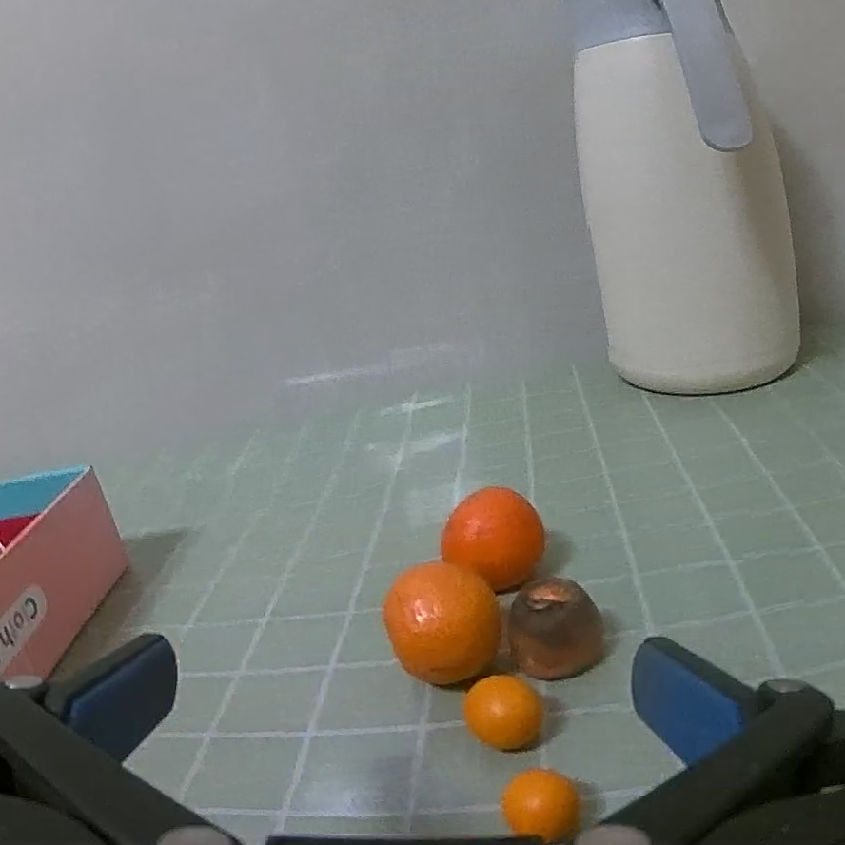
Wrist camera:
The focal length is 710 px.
(1) Measure the width of the brown fruit at <553, 620> from the image.
1: 1.1 inches
2: 0.7 inches
Solution: 1
(2) Find the true width of the larger orange at <442, 617>.
1: 1.3 inches
2: 0.5 inches
3: 0.8 inches
Solution: 1
(3) Depth check: which is nearer the camera, the larger orange at <442, 617> or the box?
1: the box
2: the larger orange
Solution: 2
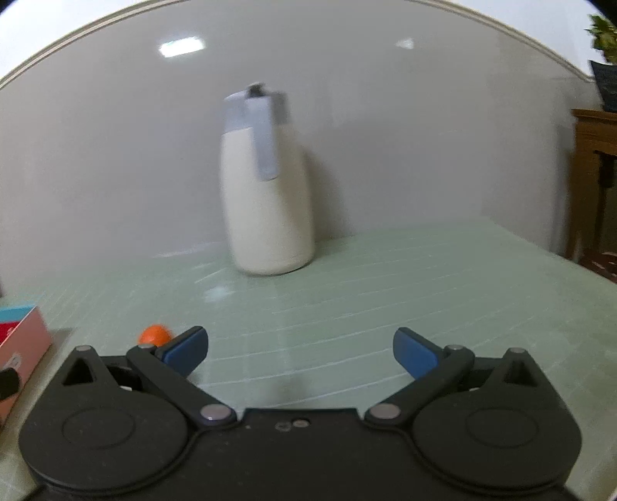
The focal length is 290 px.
(4) Measure the width of the white bottle from the image.
1: 4.7 inches
2: 2.5 inches
3: 1.4 inches
Solution: 1
(5) Depth check: which is nearer the camera, the white bottle or the small orange?
1: the white bottle
2: the small orange
Solution: 2
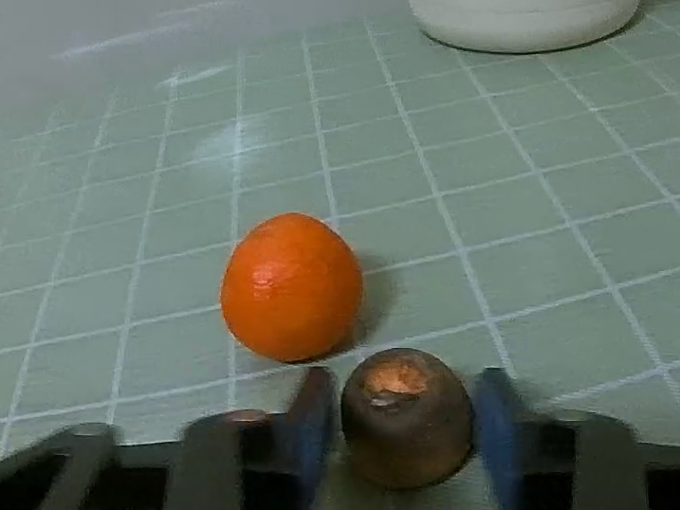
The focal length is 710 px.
(6) Measure the width of the orange at <292, 285> from the image.
1: 3.0 inches
2: 14.3 inches
3: 1.4 inches
4: 6.6 inches
Solution: 3
(7) Depth check: which is nearer the camera, the orange at <292, 285> or the small dark brown fruit?
1: the small dark brown fruit
2: the orange
Solution: 1
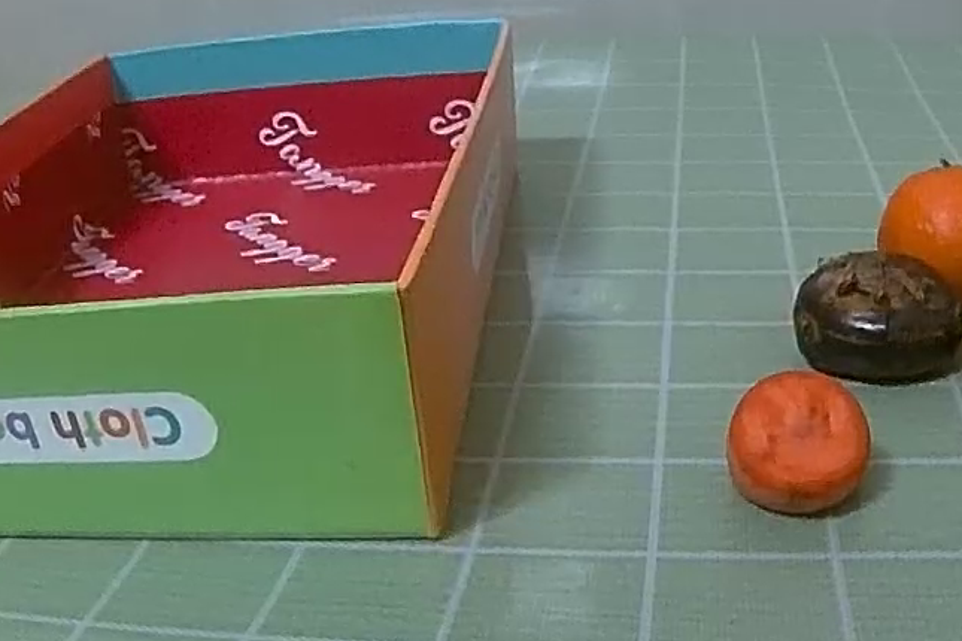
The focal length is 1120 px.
(8) Measure the width of the dark wrinkled fruit at <873, 316> from the image.
1: 1.6 inches
2: 0.8 inches
3: 0.6 inches
4: 1.1 inches
Solution: 1
(9) Depth check: which is nearer the camera, the small orange at <947, 215> or the box?
1: the box
2: the small orange
Solution: 1
